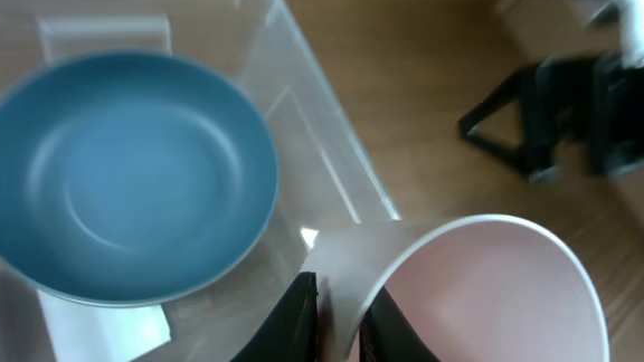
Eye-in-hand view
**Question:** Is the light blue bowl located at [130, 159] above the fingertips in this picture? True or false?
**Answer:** true

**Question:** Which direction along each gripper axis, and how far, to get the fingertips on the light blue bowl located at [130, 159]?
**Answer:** 0.178 metres left / 0.060 metres down / 0.204 metres forward

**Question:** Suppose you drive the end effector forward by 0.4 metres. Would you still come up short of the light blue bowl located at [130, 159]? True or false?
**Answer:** false

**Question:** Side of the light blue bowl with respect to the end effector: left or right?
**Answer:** left

